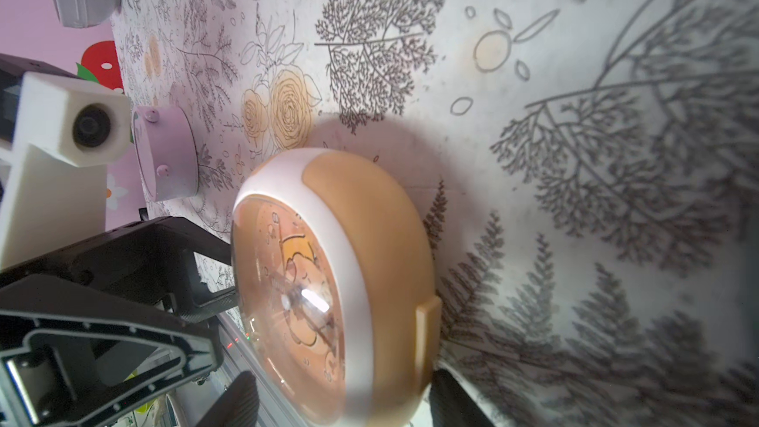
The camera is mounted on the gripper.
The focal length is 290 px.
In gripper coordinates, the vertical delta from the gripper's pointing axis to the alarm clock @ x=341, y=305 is 35 millimeters up.
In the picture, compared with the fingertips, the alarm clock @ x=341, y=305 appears higher.
